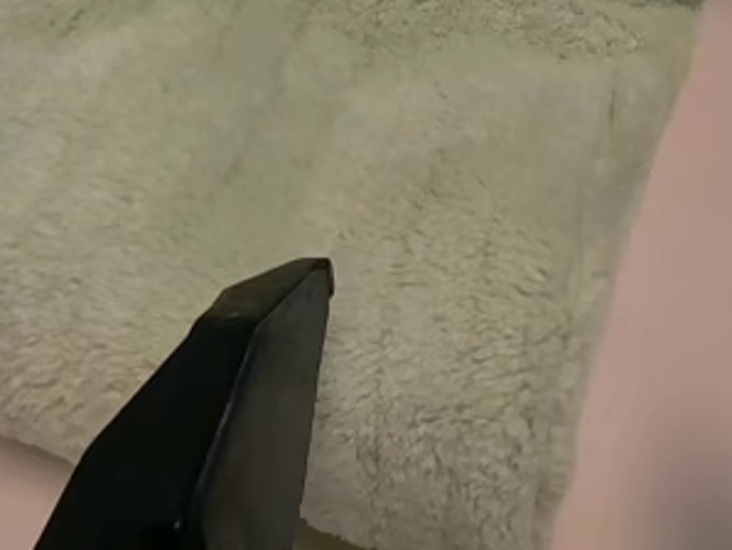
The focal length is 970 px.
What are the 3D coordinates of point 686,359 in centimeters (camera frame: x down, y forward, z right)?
(1.6, 18.1, 6.1)

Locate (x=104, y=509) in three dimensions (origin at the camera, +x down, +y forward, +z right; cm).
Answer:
(1.8, 8.0, -2.0)

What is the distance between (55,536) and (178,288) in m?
0.087

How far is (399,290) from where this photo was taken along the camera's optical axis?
0.537 ft

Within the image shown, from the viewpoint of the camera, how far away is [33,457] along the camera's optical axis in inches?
7.41

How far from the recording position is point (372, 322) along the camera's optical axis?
163 mm

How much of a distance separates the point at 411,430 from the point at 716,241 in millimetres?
81

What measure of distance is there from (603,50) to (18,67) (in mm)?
112

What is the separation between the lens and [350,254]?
0.167 metres

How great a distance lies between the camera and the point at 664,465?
169 mm

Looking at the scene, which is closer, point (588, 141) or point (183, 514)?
point (183, 514)

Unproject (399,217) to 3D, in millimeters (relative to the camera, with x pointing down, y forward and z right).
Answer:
(-10, 169, 6)

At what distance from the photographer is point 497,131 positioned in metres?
0.178

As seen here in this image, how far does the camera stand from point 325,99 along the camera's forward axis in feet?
0.604

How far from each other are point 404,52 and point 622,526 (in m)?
0.099

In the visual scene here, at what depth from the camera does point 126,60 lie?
176mm

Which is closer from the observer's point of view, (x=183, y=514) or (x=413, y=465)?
(x=183, y=514)

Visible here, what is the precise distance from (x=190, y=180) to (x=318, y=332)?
58 mm

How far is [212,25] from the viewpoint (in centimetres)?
18.2

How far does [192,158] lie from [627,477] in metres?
0.093
